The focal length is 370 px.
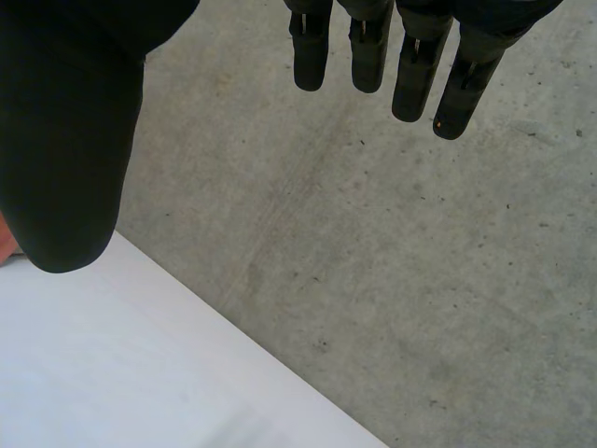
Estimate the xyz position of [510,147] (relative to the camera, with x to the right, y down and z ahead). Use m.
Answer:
(0.353, -0.120, 0.598)

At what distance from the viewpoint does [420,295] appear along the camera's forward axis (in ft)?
2.050

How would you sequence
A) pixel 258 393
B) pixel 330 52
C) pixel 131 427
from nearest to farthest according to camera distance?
pixel 131 427, pixel 258 393, pixel 330 52

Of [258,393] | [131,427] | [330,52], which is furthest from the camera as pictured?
[330,52]

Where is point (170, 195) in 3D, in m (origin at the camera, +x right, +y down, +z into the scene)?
(-0.270, -0.055, 0.793)

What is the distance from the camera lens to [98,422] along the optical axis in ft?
1.155

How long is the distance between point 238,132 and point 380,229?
13.63 inches

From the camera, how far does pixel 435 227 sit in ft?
2.053

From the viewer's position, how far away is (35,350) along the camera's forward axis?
1.275ft

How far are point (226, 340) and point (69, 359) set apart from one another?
0.281 meters

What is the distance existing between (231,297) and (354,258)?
25.6 cm

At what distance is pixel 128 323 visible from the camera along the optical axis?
0.526 metres

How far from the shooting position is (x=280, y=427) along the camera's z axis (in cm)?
50.1

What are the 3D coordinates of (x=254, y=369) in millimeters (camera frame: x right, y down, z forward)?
(-68, 246, 609)

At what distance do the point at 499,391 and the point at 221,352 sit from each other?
44.9cm

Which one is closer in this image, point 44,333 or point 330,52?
point 44,333

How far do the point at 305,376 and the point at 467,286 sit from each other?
1.076 feet

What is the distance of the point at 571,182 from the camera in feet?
1.866

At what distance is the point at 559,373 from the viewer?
0.556m

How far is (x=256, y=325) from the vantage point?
0.712 metres

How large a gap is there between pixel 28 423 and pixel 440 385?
56.3 centimetres

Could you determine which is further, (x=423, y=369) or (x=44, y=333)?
(x=423, y=369)
